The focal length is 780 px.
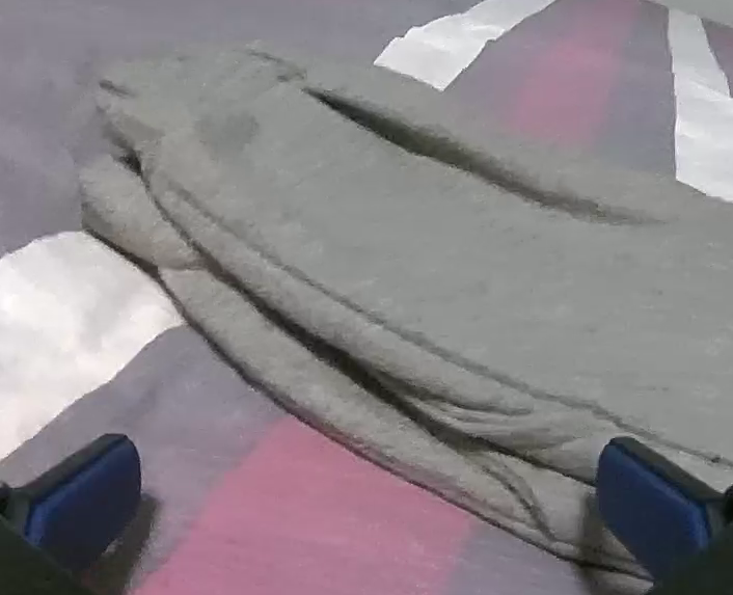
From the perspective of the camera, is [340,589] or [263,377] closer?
[340,589]

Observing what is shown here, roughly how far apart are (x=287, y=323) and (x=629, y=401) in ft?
0.309

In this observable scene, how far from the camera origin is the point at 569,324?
0.736 ft

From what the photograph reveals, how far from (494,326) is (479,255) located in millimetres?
36

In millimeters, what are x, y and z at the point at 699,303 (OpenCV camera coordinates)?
(114, 3, 249)

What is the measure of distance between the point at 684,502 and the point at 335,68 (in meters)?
0.238

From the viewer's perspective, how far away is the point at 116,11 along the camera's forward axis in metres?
0.456

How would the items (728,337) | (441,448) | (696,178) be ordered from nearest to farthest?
1. (441,448)
2. (728,337)
3. (696,178)

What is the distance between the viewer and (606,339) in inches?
8.72

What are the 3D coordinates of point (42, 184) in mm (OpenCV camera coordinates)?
(-118, -40, 261)

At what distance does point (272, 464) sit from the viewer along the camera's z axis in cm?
17.6

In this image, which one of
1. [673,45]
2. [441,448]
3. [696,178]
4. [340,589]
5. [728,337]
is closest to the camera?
[340,589]

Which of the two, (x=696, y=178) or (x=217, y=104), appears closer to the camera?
(x=217, y=104)

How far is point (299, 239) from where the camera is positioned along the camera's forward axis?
212 mm

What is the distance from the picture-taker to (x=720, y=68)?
27.66 inches

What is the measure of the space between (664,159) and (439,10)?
0.306 meters

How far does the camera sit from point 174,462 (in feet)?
0.560

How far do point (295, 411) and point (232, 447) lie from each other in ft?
0.069

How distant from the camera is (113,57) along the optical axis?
0.389 meters

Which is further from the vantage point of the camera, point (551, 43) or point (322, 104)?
point (551, 43)

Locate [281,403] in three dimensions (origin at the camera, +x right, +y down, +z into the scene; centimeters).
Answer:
(-2.2, 2.7, 19.6)

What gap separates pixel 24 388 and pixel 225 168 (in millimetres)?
88

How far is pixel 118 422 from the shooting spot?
0.177m
